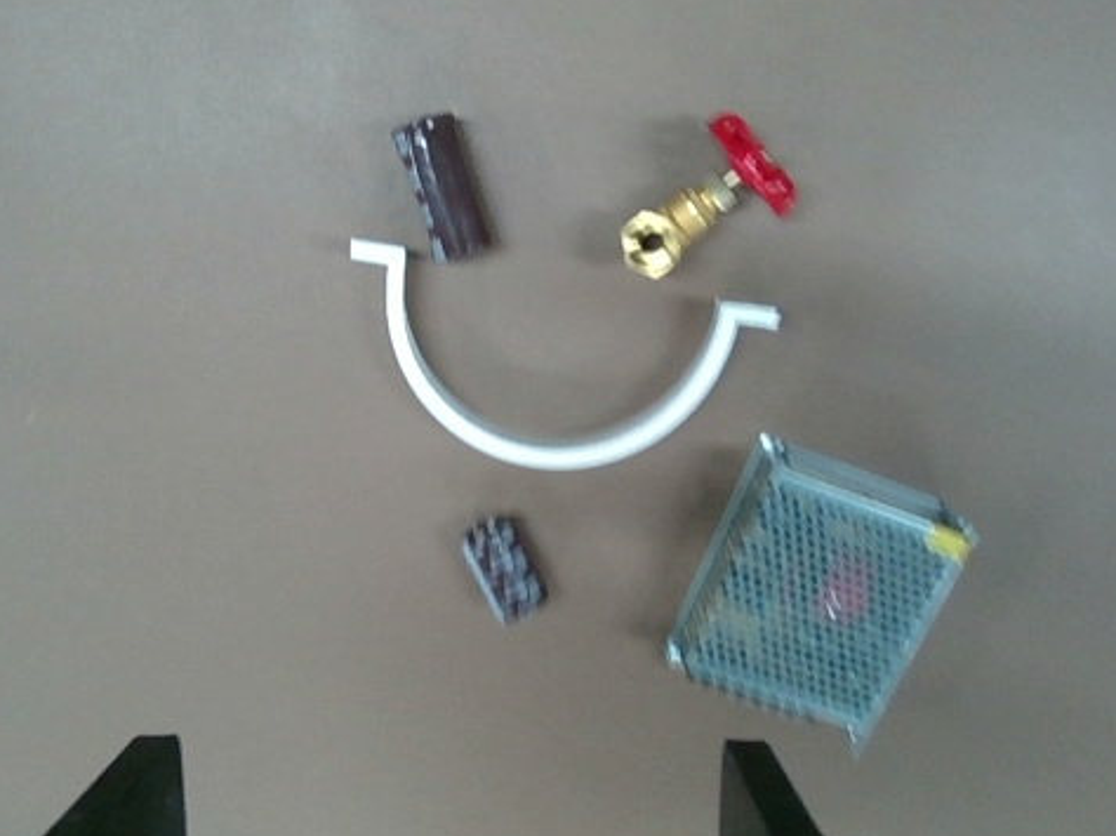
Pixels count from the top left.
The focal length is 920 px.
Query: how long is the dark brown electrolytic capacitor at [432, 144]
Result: About 62 millimetres
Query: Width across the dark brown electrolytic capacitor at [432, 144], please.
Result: About 25 millimetres
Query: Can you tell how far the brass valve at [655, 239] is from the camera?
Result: About 414 millimetres
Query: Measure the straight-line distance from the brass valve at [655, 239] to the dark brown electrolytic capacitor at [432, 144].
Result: About 109 millimetres
